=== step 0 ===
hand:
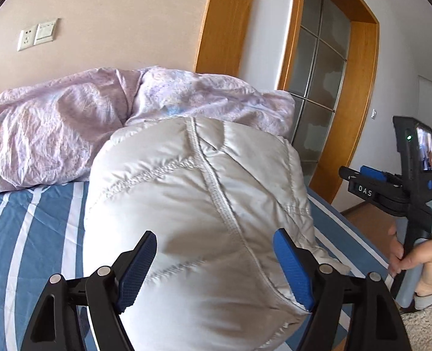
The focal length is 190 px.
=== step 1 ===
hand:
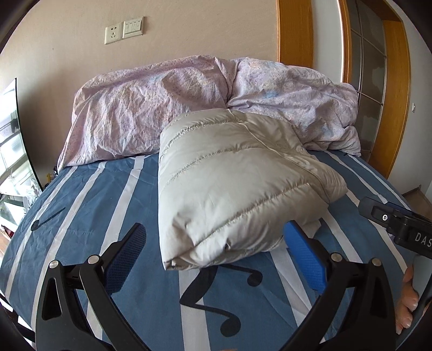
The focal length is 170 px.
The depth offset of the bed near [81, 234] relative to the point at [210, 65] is -229 millimetres.
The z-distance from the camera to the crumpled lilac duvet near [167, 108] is 408 millimetres.
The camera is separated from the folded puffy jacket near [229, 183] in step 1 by 177 millimetres.
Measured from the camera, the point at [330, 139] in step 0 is 1395 millimetres away.
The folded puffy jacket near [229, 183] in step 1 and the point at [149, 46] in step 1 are 601 millimetres apart.
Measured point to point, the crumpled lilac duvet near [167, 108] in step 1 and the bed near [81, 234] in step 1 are 366 millimetres apart.
